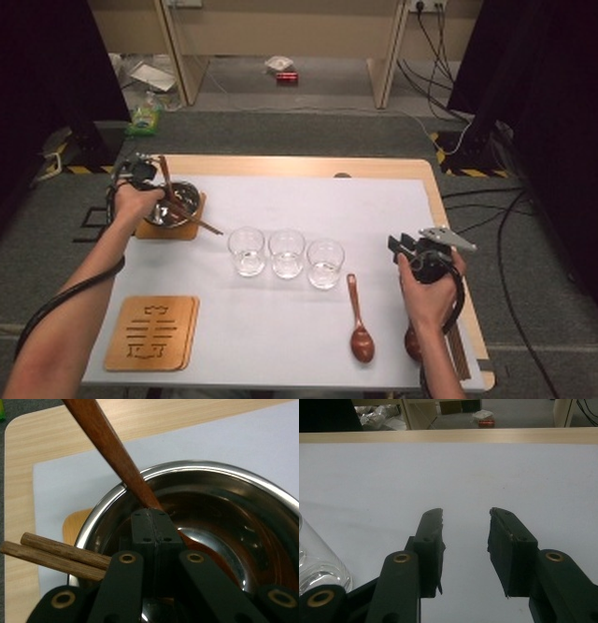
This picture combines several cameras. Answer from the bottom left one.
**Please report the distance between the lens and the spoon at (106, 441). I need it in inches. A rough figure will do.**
4 in

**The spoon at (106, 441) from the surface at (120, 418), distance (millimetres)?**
141 mm

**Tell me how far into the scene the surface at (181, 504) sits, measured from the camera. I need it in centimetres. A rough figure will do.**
14 cm

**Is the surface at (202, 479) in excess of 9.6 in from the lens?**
No

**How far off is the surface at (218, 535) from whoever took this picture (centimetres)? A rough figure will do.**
14 cm

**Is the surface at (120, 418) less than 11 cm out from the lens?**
No

